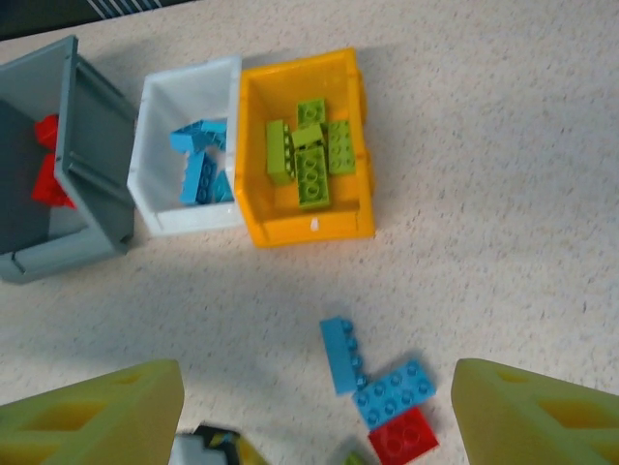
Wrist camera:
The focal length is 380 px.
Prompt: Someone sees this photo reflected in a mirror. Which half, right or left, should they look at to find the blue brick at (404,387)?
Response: Left

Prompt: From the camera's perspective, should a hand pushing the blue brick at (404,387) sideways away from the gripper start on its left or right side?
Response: Left

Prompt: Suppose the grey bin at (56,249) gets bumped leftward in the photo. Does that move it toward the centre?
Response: No

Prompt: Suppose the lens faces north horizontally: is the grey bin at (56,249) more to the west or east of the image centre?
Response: West

